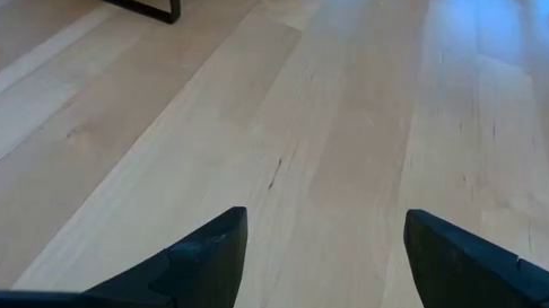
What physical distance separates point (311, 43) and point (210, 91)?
0.10 meters

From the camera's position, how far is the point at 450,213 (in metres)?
0.20

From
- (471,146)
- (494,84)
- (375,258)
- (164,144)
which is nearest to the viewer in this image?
(375,258)

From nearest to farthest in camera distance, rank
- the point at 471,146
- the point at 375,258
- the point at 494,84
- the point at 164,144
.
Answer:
1. the point at 375,258
2. the point at 164,144
3. the point at 471,146
4. the point at 494,84

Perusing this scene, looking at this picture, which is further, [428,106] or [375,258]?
[428,106]

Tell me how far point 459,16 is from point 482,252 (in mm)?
342

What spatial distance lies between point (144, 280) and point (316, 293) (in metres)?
0.11

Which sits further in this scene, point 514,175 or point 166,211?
point 514,175

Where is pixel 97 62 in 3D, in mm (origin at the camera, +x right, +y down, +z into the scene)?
(-109, -56, 229)

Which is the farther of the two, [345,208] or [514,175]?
[514,175]

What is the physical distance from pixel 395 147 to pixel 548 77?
189 mm

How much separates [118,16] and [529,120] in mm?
305

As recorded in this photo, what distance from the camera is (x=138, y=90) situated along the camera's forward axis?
0.22 meters

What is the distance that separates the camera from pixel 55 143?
0.19 m

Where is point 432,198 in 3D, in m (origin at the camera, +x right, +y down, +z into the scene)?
(0.088, 0.025, 0.200)

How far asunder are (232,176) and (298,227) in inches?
1.70

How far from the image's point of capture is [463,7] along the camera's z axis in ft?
1.19

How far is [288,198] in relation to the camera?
0.611 feet

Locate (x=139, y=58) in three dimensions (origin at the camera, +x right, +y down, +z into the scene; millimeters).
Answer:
(-86, -61, 237)

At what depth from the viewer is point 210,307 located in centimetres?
7.6

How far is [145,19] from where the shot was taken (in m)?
0.27

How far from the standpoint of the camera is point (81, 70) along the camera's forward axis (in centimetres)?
22.2

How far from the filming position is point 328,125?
8.82 inches
